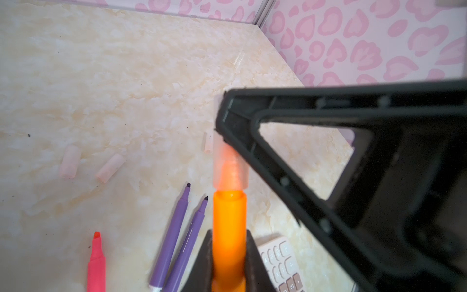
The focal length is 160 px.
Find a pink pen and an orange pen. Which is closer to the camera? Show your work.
Pink pen: at (96, 265), depth ≈ 17.0 cm
Orange pen: at (232, 260), depth ≈ 7.2 cm
Comparison: 7.2 < 17.0
Closer to the camera: orange pen
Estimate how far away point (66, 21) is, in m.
0.294
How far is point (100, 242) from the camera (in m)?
0.182
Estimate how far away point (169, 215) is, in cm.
22.9
